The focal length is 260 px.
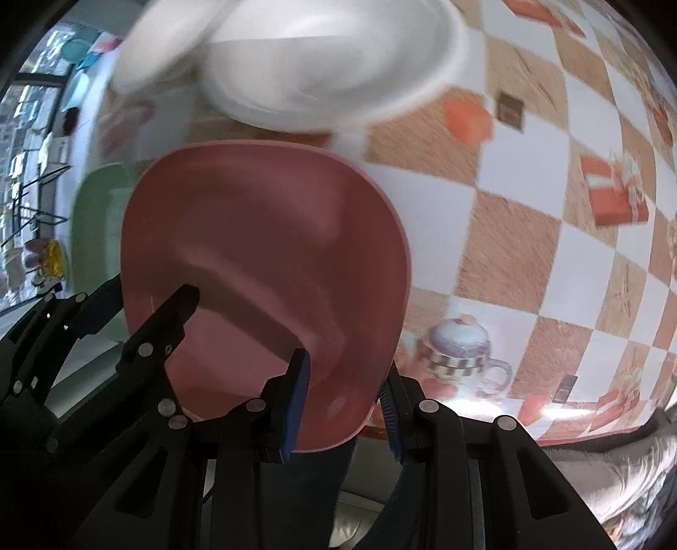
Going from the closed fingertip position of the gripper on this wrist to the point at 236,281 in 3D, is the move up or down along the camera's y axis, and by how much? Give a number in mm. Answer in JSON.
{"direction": "up", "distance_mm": 41}

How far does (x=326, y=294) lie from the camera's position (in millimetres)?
120

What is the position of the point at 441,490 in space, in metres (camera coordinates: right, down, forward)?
(0.023, 0.045, 0.043)

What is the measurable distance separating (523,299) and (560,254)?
3.7cm

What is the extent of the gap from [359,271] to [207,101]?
15.3 centimetres

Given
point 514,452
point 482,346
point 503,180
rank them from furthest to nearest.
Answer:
1. point 482,346
2. point 503,180
3. point 514,452

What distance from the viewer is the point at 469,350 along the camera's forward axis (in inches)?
5.27

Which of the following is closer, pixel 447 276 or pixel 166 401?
pixel 166 401

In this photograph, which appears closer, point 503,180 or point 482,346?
point 503,180

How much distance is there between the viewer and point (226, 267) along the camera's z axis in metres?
0.120

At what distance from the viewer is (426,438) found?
0.066m

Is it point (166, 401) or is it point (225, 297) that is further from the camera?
point (225, 297)

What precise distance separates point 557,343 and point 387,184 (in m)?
0.144

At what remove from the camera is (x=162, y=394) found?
74 millimetres

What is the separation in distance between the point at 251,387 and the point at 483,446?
4.82 inches

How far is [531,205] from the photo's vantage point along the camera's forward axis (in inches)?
4.21

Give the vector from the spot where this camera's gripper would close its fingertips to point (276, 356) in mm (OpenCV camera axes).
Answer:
(-34, -2, 3)

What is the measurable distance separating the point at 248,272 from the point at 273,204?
0.114 ft

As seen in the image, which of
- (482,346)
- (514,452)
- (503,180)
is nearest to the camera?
(514,452)

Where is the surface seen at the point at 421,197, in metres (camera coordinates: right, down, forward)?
(0.040, -0.045, 0.119)

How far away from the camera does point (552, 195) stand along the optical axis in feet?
0.334

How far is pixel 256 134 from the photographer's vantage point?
125mm

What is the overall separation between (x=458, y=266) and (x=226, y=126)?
0.157 meters

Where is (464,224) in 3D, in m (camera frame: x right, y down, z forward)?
(0.063, -0.033, 0.118)

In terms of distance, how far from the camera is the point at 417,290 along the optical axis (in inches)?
5.16

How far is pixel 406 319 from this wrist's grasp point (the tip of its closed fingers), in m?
0.041

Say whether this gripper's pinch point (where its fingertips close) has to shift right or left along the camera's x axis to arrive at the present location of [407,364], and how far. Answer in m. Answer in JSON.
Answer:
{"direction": "right", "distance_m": 0.038}
